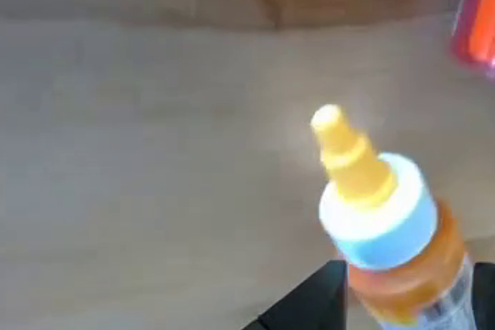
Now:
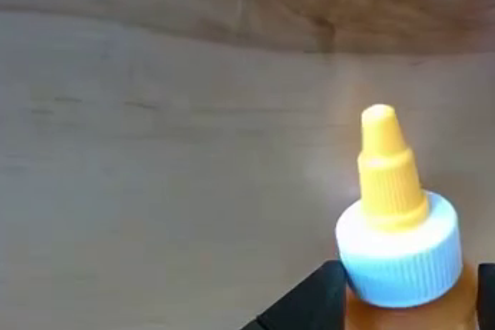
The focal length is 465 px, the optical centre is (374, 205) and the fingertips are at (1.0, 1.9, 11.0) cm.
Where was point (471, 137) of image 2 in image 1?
[422, 97]
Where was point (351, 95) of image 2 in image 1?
[307, 66]
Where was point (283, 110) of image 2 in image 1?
[247, 87]
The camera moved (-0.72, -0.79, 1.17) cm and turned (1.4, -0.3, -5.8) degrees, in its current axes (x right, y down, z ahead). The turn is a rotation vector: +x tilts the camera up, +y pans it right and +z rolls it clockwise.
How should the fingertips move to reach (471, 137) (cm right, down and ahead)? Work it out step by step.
Match in image 1: (422, 97)
Lens distortion: small
Corrected for the turn = (422, 97) rotated by (-1.4, 0.3, 5.8) degrees = (434, 114)
Disparity in x = 434 − 471 = -37 px
Pixels from centre = 434 − 374 = 60 px
Depth = (focal length × move right − pixels from centre × move ahead) / disparity = (465 × (-0.72) − 60 × 1.17) / (-37) = (-334.8 − 70.2) / (-37) = -405 / (-37) = 10.9 cm
Right of the camera = (x − centre x) × depth / focal length = (471 − 374) × 10.9 / 465 = 2.3 cm
Down from the camera = (y − centre y) × depth / focal length = (137 − 205) × 10.9 / 465 = -1.6 cm
Offset = (right, down, depth) − fingertips = (2.3, -1.6, 10.9) − (1.0, 1.9, 11.0) = (1.3, -3.5, -0.1) cm
Is that point where the fingertips would close? no
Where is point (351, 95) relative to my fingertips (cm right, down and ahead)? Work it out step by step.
Match in image 1: (307, 66)
Lens distortion: small
Corrected for the turn = (307, 66) rotated by (-1.4, 0.3, 5.8) degrees = (324, 72)
Disparity in x = 324 − 351 = -27 px
Pixels from centre = 324 − 374 = -50 px
Depth = (focal length × move right − pixels from centre × move ahead) / disparity = (465 × (-0.72) − (-50) × 1.17) / (-27) = (-334.8 − (-58.5)) / (-27) = -276.3 / (-27) = 10.2 cm
Right of the camera = (x − centre x) × depth / focal length = (351 − 374) × 10.2 / 465 = -0.5 cm
Down from the camera = (y − centre y) × depth / focal length = (95 − 205) × 10.2 / 465 = -2.4 cm
Offset = (right, down, depth) − fingertips = (-0.5, -2.4, 10.2) − (1.0, 1.9, 11.0) = (-1.5, -4.3, -0.8) cm
Is that point where the fingertips would close? no
